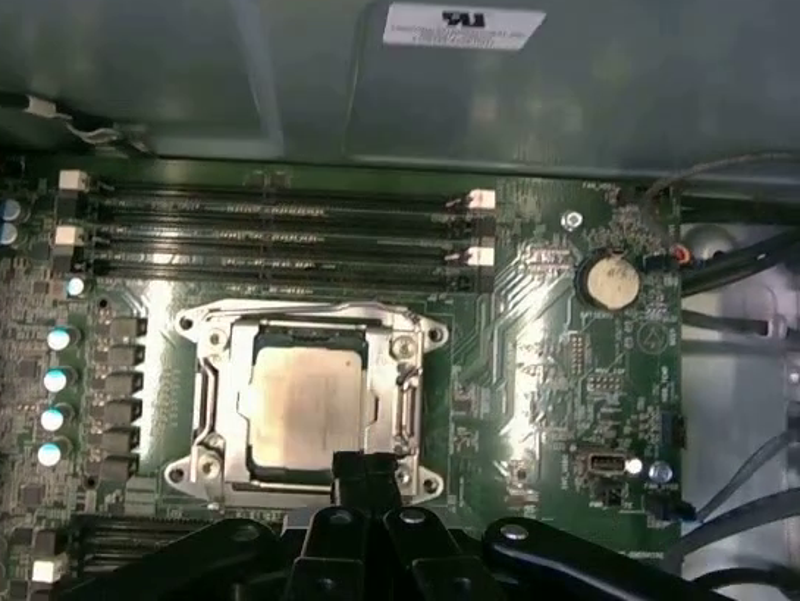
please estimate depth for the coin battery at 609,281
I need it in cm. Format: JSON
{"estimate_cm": 21.8}
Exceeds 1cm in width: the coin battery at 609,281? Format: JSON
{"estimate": true}
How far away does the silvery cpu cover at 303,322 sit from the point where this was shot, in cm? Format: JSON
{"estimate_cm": 21.5}
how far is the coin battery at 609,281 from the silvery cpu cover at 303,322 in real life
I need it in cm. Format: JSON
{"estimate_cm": 11.6}
